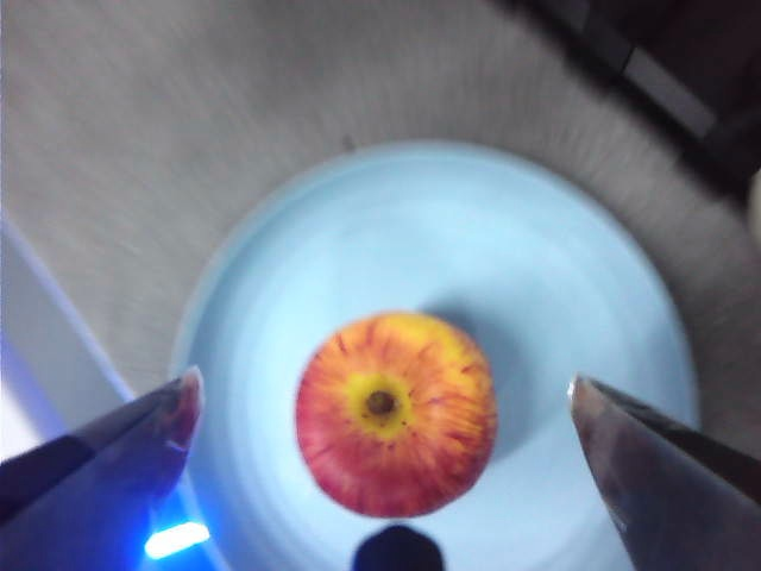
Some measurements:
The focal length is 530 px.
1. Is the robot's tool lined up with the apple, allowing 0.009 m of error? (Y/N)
N
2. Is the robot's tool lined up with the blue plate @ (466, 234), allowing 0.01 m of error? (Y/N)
N
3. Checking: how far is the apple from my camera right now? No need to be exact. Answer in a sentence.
The scene depth at the apple is 0.16 m.
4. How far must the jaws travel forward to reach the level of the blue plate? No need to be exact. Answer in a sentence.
The axial distance from the jaws to the blue plate is 0.10 m.
